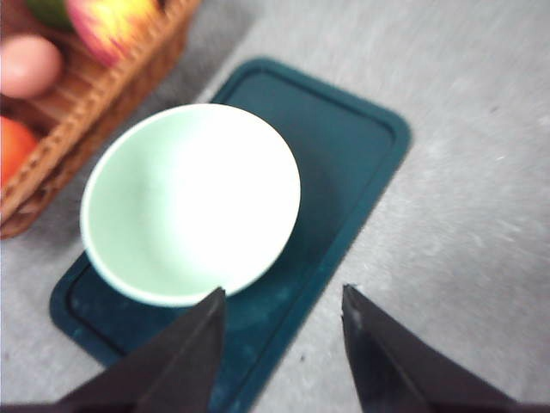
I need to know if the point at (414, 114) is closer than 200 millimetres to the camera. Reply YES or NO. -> NO
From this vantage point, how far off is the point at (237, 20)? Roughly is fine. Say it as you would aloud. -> three hundred seventy-two millimetres
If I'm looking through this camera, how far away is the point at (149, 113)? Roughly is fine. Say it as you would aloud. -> three hundred forty millimetres
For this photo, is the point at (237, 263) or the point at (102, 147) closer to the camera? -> the point at (237, 263)
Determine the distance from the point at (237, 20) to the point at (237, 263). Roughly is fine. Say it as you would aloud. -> two hundred forty-four millimetres
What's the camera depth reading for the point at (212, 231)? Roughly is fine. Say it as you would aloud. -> two hundred eighty-three millimetres
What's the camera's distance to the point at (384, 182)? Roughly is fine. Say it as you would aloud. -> two hundred eighty-six millimetres
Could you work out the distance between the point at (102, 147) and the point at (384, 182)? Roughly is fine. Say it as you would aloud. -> two hundred thirty-three millimetres
